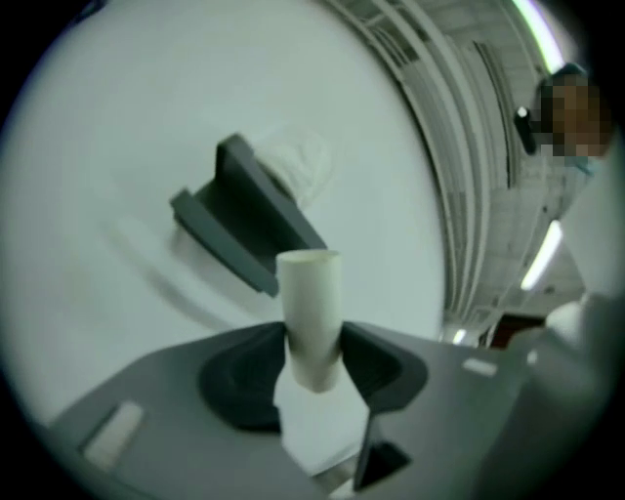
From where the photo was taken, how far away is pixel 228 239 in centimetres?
11.9

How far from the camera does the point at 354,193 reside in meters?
0.357

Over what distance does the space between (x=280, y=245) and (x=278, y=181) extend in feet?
0.362

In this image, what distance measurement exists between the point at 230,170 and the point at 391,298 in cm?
60.5

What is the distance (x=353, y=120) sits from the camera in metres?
0.352

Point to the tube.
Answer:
(311, 312)

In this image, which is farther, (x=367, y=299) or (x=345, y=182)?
(x=367, y=299)

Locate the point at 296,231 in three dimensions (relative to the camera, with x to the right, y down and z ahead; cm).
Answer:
(-1.9, -1.8, 15.2)

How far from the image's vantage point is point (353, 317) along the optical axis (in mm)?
371

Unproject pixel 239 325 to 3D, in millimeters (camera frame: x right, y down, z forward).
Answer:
(-118, 121, 204)

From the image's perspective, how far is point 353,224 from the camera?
35.5 cm

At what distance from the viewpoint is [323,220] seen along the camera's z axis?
297 millimetres

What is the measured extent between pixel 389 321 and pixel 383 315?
82mm

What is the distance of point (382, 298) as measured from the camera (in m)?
0.469

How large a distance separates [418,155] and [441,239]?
103.9 centimetres

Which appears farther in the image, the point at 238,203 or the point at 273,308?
the point at 273,308

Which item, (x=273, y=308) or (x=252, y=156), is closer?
(x=252, y=156)

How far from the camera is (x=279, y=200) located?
138 millimetres

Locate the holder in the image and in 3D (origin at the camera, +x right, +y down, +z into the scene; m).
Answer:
[249,220], at (-0.097, -0.044, 0.208)
